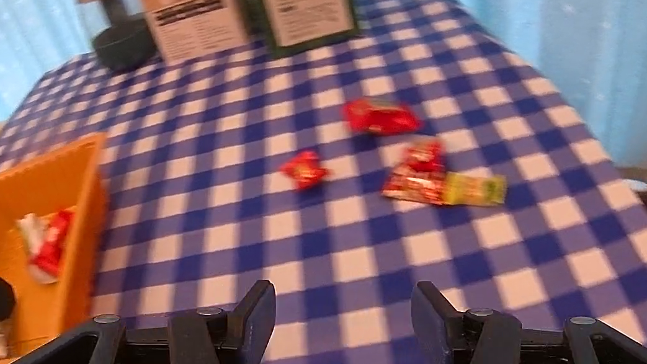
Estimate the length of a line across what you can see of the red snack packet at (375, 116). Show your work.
Actual size ≈ 7.2 cm
Opposite edges: (344, 113), (418, 121)
Size in the image = √((418 − 344)² + (121 − 113)²) = 74 px
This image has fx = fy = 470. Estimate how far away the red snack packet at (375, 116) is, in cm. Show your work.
Distance = focal length × actual size ÷ size in the image = 470 × 7.2 ÷ 74 = 45.7 cm
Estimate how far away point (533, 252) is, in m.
0.320
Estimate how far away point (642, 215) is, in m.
0.314
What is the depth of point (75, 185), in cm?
45.6
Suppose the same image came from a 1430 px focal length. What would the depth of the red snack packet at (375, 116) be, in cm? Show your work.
Distance = focal length × actual size ÷ size in the image = 1430 × 7.2 ÷ 74 = 139.1 cm
